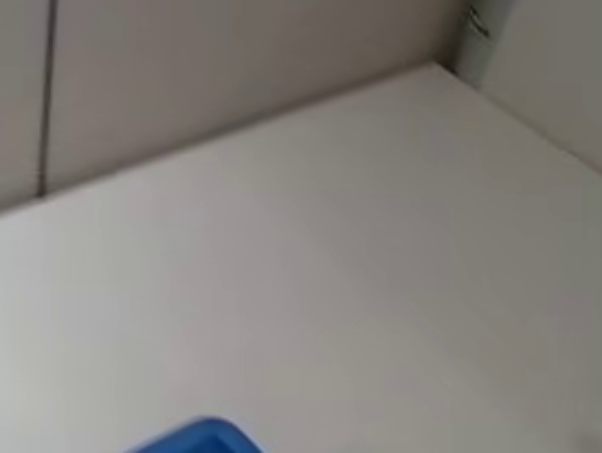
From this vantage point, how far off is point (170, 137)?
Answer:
I'd say 0.628 meters.
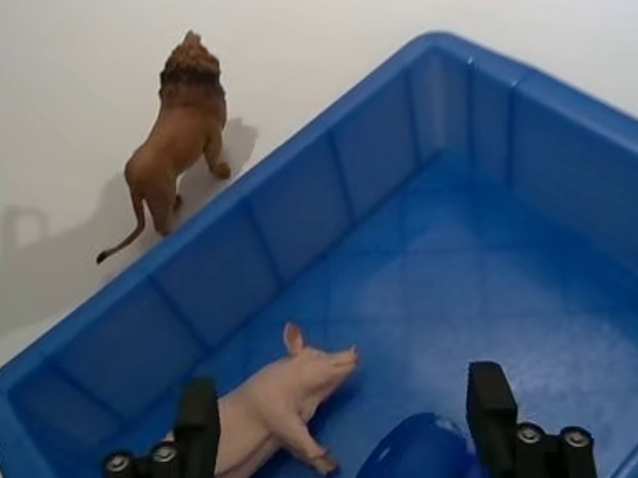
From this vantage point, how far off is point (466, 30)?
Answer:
I'd say 0.398 meters.
